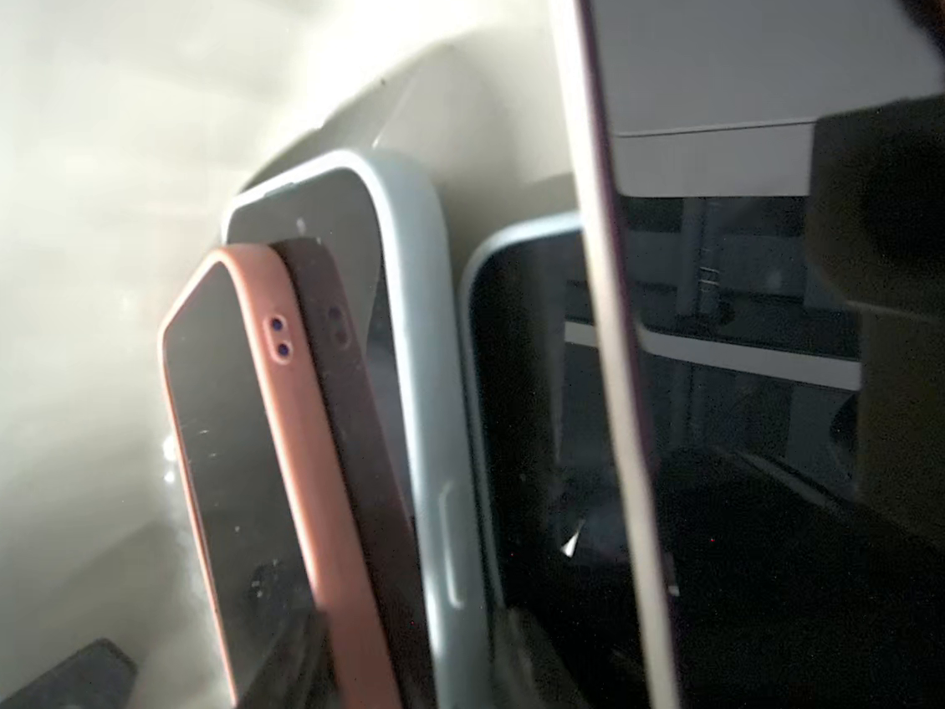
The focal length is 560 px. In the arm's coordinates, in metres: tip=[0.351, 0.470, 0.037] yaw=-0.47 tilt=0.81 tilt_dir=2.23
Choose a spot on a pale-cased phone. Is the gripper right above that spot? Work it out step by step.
Pale-cased phone: pixel (421, 347)
Where the gripper would land: (425, 642)
Offset right in the image ≈ -0.001 m
Offset up in the image ≈ 0.048 m
Image right, in the arm's axes = (cos(yaw), sin(yaw)) = (cos(-0.47), sin(-0.47)) = (0.892, -0.453)
Image up, in the arm's axes = (-sin(yaw), cos(yaw)) = (0.453, 0.892)
Move = offset right × image right + offset up × image up = -0.001 × (0.892, -0.453) + 0.048 × (0.453, 0.892) = (0.021, 0.043) m
New position = tip + move = (0.351, 0.470) + (0.021, 0.043) = (0.372, 0.513) m
Distance to move = √(0.021² + 0.043²) = 0.048 m
Lined up (within 0.02 m)? 0.048 ≥ 0.02, so no
